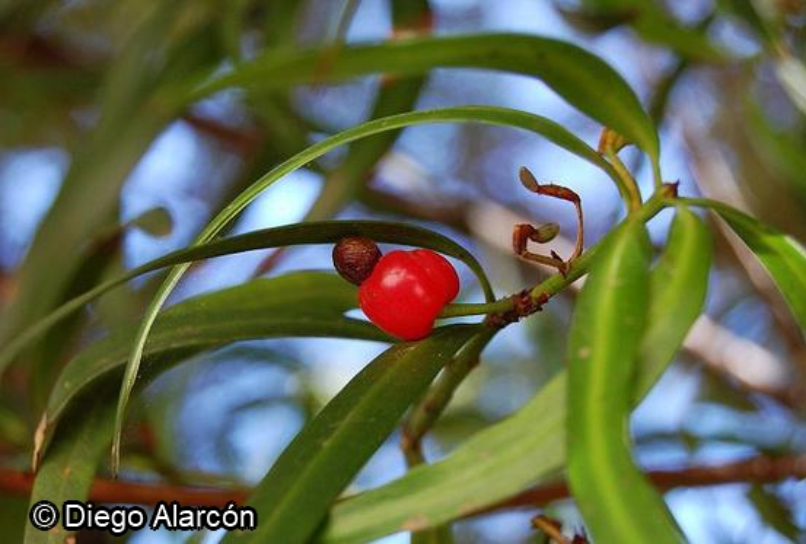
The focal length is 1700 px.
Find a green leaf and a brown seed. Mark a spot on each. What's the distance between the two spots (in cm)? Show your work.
Green leaf: pixel (305, 159), depth: about 16.2 cm
Brown seed: pixel (354, 258), depth: about 16.8 cm
Difference across the image: about 1.0 cm
Depth difference = 16.8 - 16.2 = 0.6 cm
Straight-line distance = sqrt(difference across the image^2 + depth difference^2) = sqrt(1.0^2 + 0.6^2) = 1.2 cm
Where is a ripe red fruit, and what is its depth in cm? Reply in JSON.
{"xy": [408, 292], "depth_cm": 16.7}
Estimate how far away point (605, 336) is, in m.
0.157
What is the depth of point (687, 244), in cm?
16.7
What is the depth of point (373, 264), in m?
0.169
